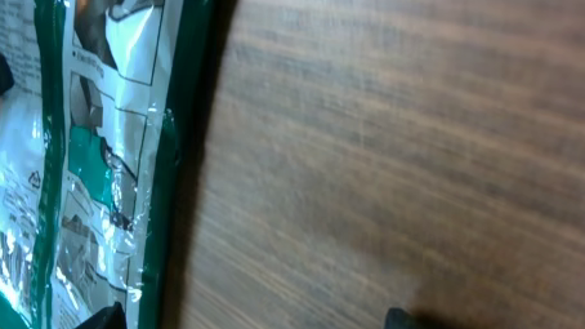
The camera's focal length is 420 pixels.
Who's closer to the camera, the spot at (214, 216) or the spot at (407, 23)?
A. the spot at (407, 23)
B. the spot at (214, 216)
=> A
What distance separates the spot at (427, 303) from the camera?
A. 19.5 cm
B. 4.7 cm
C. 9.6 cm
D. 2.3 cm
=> C
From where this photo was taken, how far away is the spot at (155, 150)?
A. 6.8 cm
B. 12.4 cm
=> B
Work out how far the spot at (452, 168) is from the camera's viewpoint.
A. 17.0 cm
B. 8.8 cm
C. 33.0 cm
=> B
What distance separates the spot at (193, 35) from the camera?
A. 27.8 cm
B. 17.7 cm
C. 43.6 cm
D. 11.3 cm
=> D
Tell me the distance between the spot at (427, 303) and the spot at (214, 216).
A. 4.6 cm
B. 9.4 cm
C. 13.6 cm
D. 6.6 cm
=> D
